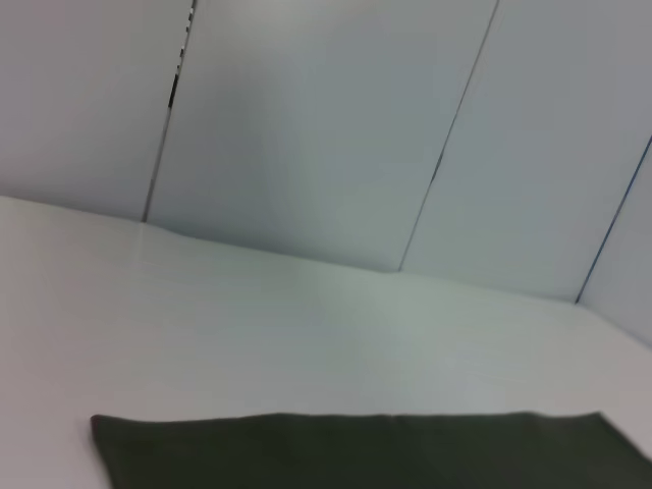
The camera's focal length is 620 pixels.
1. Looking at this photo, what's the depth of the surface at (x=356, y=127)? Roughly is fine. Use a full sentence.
The surface at (x=356, y=127) sits 83 cm from the camera.
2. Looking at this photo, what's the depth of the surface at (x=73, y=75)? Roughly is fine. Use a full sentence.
The surface at (x=73, y=75) sits 71 cm from the camera.
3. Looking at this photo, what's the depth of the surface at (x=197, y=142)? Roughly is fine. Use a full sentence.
The surface at (x=197, y=142) sits 78 cm from the camera.
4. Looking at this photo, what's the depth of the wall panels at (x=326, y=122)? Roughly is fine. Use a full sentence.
The wall panels at (x=326, y=122) sits 82 cm from the camera.
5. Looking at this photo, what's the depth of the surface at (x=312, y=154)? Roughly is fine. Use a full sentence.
The surface at (x=312, y=154) sits 83 cm from the camera.
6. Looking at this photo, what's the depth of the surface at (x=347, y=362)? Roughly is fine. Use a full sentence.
The surface at (x=347, y=362) sits 60 cm from the camera.
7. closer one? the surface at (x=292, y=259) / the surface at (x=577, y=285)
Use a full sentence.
Between the surface at (x=292, y=259) and the surface at (x=577, y=285), the one that comes first in depth is the surface at (x=292, y=259).
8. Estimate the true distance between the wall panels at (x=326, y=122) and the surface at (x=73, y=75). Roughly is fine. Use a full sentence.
The direct distance between the wall panels at (x=326, y=122) and the surface at (x=73, y=75) works out to 31 cm.
